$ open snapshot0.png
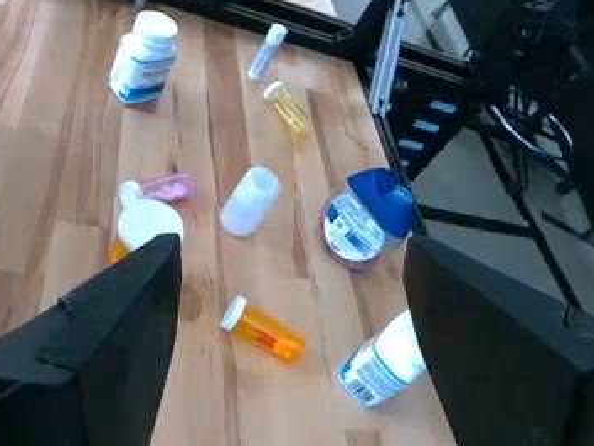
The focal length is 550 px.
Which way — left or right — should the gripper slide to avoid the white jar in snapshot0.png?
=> Right.
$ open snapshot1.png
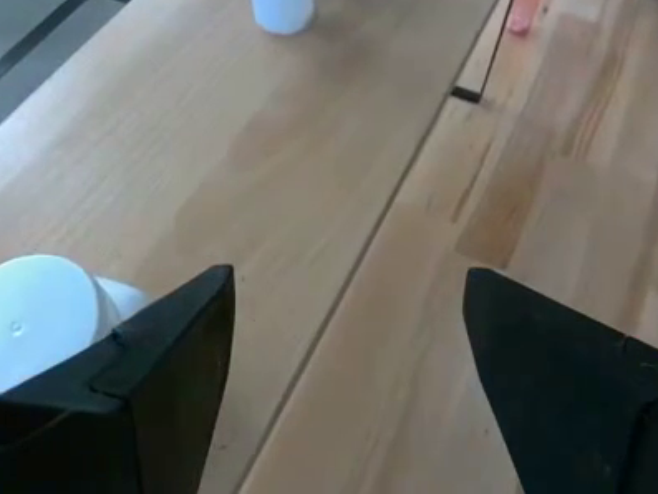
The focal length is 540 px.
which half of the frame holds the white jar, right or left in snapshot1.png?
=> Left.
